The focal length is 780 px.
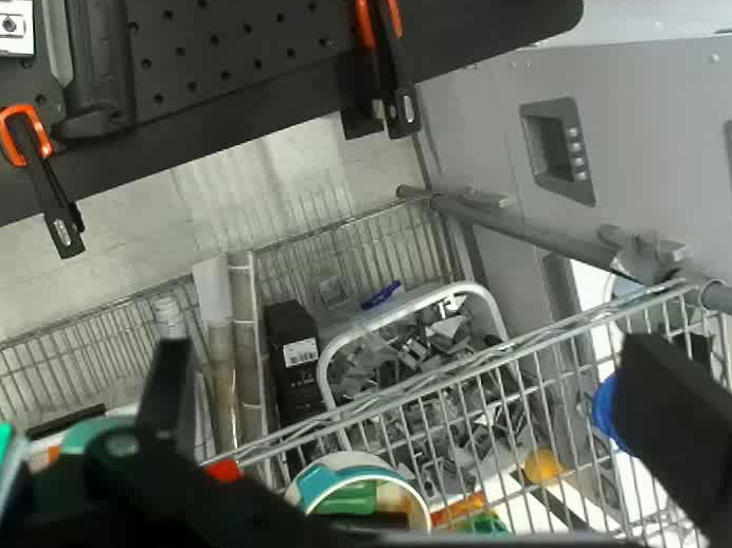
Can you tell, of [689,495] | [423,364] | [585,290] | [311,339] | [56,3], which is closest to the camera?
[689,495]

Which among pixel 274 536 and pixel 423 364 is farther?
pixel 423 364

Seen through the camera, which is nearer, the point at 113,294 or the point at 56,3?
the point at 56,3

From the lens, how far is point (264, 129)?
0.587 meters

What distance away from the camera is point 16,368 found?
1236 mm

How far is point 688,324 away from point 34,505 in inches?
33.12

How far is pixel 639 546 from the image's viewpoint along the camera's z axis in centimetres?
10.1

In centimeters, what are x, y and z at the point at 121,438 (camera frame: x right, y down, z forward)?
(-3.7, 2.5, 11.3)

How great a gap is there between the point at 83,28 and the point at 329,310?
84.4 cm

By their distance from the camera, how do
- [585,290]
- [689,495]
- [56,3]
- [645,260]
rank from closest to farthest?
1. [689,495]
2. [56,3]
3. [645,260]
4. [585,290]

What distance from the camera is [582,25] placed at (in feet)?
2.911

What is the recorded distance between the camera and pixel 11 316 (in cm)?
124.1

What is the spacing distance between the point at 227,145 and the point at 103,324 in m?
0.774

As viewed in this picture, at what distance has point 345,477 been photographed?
65.0cm

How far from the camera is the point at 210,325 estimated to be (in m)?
1.223

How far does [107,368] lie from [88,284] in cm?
14.9

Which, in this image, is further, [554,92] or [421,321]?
[421,321]

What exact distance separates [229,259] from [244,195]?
0.592 feet

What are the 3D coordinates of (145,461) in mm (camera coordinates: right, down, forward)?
(-32, 27, 109)

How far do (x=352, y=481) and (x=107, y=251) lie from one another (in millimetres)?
784

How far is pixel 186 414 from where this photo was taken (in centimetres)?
12.8

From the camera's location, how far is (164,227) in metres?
1.301

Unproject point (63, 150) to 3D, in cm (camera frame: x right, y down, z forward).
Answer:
(-21.7, -8.9, 53.6)
